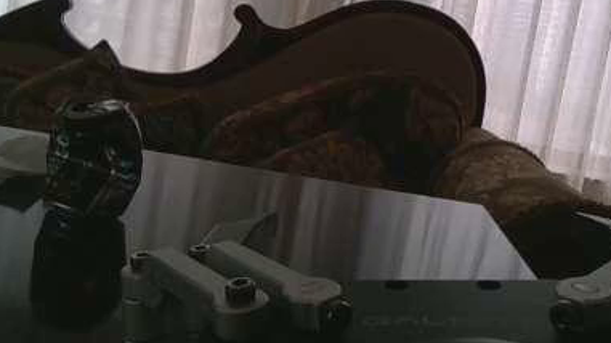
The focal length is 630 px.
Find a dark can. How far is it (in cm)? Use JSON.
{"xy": [95, 157], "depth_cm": 50.9}
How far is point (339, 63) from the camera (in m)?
1.928
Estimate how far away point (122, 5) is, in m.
2.470
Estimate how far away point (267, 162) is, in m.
1.620
